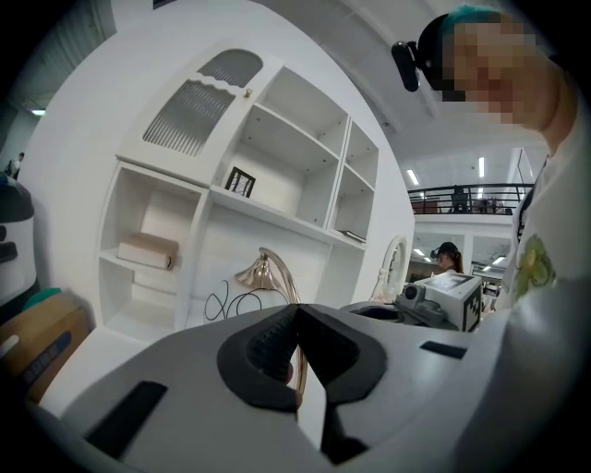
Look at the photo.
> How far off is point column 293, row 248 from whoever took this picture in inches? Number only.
28.2
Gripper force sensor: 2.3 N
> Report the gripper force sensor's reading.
2.3 N
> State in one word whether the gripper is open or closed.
Closed
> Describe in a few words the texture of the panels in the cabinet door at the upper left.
Ribbed, with vertical lines
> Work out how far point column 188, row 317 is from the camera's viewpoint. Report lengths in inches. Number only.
18.5
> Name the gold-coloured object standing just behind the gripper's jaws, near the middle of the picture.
A desk lamp
